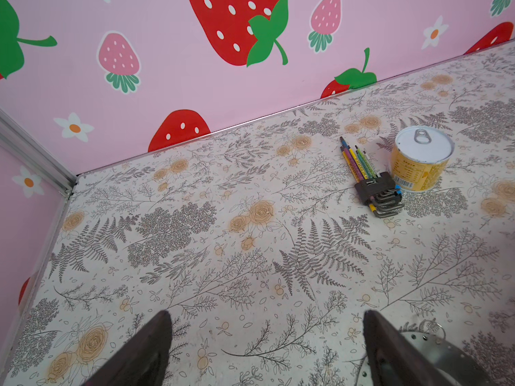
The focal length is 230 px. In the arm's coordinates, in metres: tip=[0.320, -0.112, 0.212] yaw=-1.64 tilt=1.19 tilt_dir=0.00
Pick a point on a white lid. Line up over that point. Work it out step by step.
White lid: pixel (424, 144)
Where the gripper would land: (298, 373)
Offset right in the picture ≈ 0.211 m
Offset up in the picture ≈ 0.239 m
Picture right, in the arm's axes = (cos(yaw), sin(yaw)) = (cos(-1.64), sin(-1.64)) = (-0.069, -0.998)
Picture up, in the arm's axes = (-sin(yaw), cos(yaw)) = (0.998, -0.069)
Move = offset right × picture right + offset up × picture up = 0.211 × (-0.069, -0.998) + 0.239 × (0.998, -0.069) = (0.224, -0.227) m
Goal = tip + move = (0.320, -0.112) + (0.224, -0.227) = (0.544, -0.339) m
Length of the move = √(0.224² + (-0.227)²) = 0.319 m
Lined up already (within 0.02 m)? 0.319 ≥ 0.02, so no
